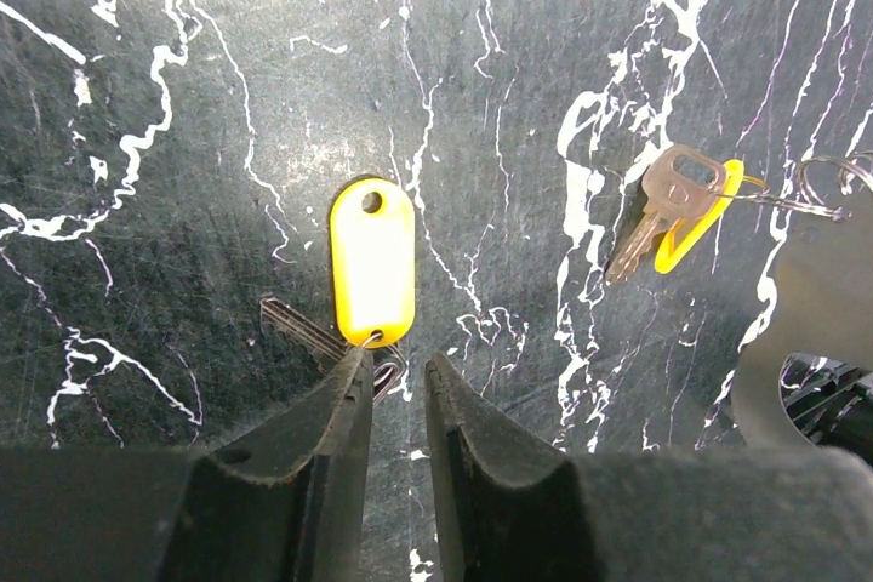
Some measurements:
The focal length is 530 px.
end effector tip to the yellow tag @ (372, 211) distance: 4 cm
